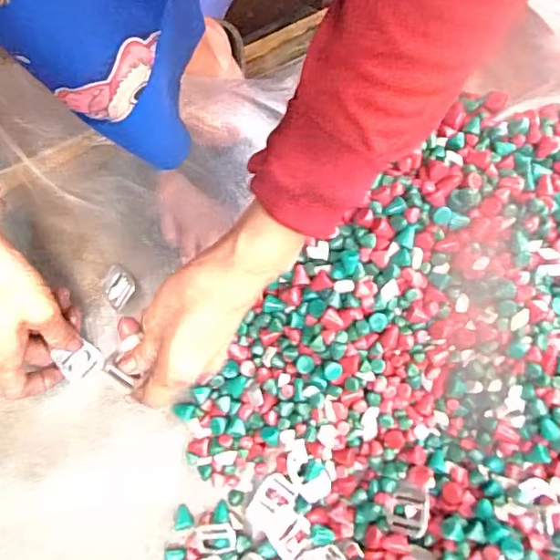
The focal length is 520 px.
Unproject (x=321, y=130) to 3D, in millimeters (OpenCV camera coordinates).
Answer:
(21, -74, 258)

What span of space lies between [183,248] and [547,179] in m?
0.286

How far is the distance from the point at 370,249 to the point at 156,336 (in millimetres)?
171

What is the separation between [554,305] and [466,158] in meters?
0.134

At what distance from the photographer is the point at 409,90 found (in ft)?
0.791

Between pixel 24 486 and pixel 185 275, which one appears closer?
pixel 185 275

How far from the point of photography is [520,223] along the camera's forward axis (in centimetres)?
39.1

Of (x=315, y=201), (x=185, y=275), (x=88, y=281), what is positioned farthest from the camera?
(x=88, y=281)

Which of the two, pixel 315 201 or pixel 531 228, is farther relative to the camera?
pixel 531 228

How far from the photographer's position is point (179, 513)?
403 millimetres

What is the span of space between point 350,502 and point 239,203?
0.242m

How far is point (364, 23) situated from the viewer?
0.774 ft

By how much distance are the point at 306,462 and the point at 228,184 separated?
218 mm

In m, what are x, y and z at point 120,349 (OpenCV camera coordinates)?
(-0.109, 0.048, 0.357)

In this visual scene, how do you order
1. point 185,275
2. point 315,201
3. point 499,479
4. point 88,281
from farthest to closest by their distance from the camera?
1. point 88,281
2. point 499,479
3. point 185,275
4. point 315,201

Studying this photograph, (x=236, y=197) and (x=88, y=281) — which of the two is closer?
(x=236, y=197)

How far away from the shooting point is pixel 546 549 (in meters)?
0.349

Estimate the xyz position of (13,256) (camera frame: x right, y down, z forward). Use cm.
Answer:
(-17.3, -1.5, 33.8)

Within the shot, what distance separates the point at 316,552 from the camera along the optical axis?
1.251ft

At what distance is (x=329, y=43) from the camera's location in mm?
254

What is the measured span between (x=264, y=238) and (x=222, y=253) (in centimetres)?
2.7

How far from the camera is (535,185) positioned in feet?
1.297

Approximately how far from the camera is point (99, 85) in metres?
0.224
